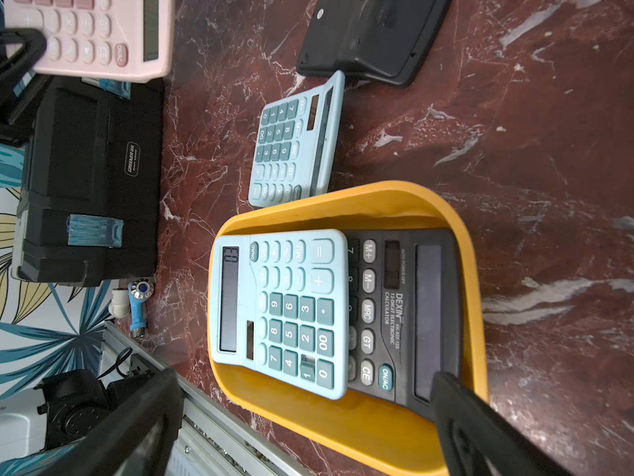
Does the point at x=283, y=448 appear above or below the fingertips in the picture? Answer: below
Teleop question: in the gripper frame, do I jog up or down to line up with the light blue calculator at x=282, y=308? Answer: down
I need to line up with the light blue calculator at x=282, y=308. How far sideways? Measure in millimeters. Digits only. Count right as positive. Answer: -19
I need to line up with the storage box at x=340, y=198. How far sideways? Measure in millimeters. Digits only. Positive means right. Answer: +26
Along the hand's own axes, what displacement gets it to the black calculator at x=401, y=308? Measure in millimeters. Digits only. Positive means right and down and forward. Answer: (+69, +42, +87)
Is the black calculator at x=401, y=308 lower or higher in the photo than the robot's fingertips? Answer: higher
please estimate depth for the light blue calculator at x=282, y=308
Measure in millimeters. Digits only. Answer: 233
